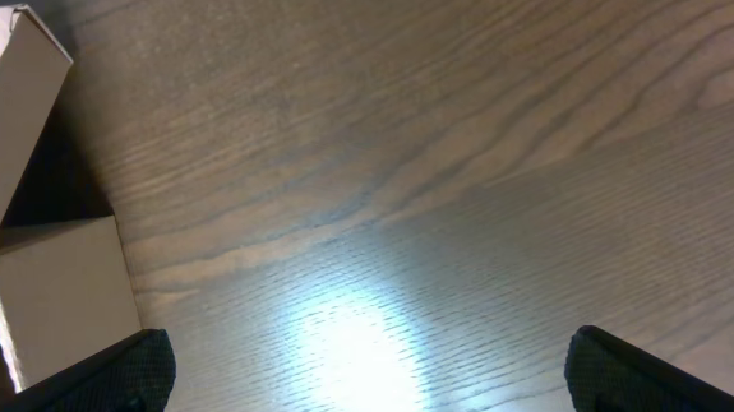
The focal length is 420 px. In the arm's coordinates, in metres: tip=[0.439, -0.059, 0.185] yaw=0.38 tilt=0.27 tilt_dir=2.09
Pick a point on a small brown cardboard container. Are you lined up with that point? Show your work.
Small brown cardboard container: at (52, 273)
Going straight down, the gripper lands at: (379, 211)
Gap right in the image ≈ -0.188 m
Gap up in the image ≈ -0.028 m
Image right, in the arm's axes = (cos(yaw), sin(yaw)) = (cos(0.38), sin(0.38)) = (0.929, 0.371)
Image up, in the arm's axes = (-sin(yaw), cos(yaw)) = (-0.371, 0.929)
Move = gap right × image right + gap up × image up = -0.188 × (0.929, 0.371) + (-0.028) × (-0.371, 0.929) = (-0.164, -0.096) m
Target = tip + move = (0.439, -0.059) + (-0.164, -0.096) = (0.275, -0.155) m
Length of the move = √((-0.164)² + (-0.096)²) = 0.190 m
Lined up (within 0.02 m)? 0.190 ≥ 0.02, so no
